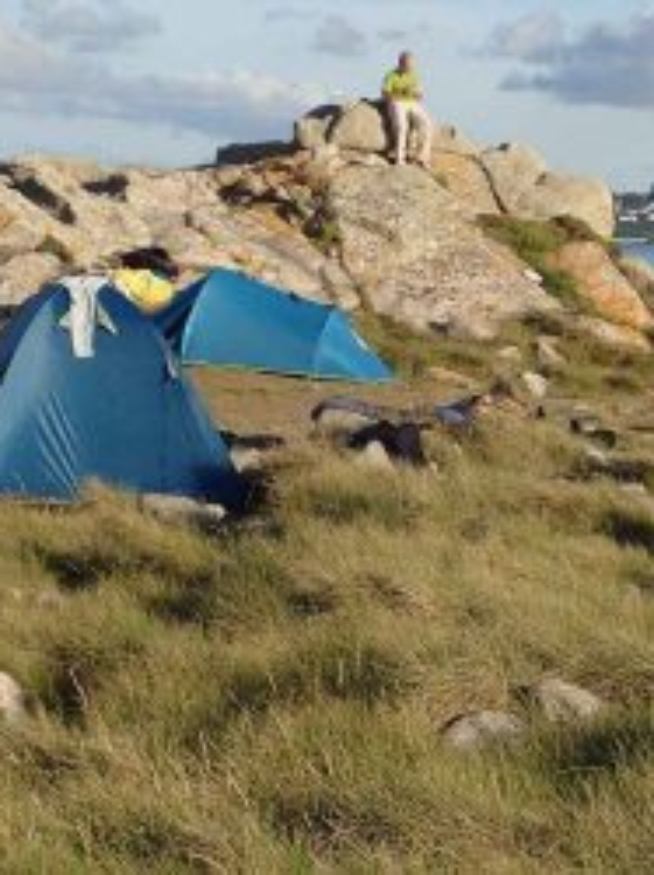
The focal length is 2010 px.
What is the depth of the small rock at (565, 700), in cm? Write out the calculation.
Endpoints: (526, 686), (602, 713)
True size ≈ 29.6 cm
Apparent size = sqrt((602 - 526)^2 + (713 - 686)^2) = 81 px
Depth = focal length * true size / apparent size = 2010 * 29.6 / 81 = 734.5 cm
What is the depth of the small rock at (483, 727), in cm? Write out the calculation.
Endpoints: (443, 739), (519, 718)
True size ≈ 27.4 cm
Apparent size = sqrt((519 - 443)^2 + (739 - 718)^2) = 79 px
Depth = focal length * true size / apparent size = 2010 * 27.4 / 79 = 697.1 cm
